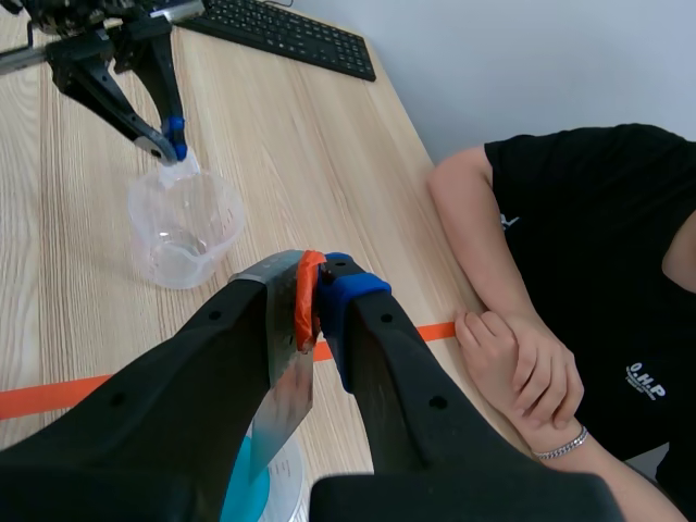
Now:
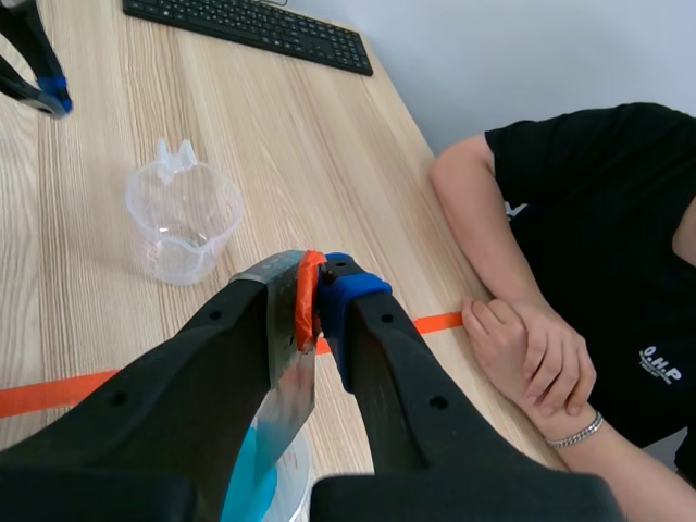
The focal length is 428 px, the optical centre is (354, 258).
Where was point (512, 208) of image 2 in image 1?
[507, 220]
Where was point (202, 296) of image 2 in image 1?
[200, 300]
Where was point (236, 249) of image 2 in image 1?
[235, 256]
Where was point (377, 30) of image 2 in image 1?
[381, 35]
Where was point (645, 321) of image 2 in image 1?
[633, 337]
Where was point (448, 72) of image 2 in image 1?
[450, 80]
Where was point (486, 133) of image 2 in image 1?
[486, 145]
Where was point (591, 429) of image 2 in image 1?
[576, 442]
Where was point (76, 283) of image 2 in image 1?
[76, 286]
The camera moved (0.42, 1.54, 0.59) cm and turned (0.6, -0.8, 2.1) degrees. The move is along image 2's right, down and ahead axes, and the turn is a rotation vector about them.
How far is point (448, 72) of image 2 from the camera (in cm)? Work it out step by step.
In image 1: (450, 80)
Lens distortion: small
Corrected for the turn = (450, 80) rotated by (-0.6, 0.8, -2.1) degrees = (449, 81)
Parallax in y = 81 − 72 = 9 px, too small to triangulate
Depth ≈ 85.2 cm
